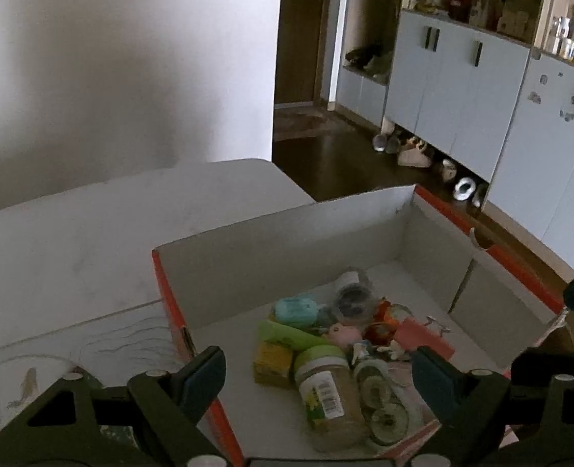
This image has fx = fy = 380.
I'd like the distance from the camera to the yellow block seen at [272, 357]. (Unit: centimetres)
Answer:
29.5cm
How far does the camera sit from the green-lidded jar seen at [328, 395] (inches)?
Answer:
10.1in
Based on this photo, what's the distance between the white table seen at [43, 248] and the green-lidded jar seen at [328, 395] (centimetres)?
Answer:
44.6cm
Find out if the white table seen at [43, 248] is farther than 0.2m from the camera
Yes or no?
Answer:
yes
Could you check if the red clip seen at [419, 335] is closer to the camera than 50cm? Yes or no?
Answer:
yes
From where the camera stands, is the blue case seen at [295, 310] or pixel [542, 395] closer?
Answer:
pixel [542, 395]
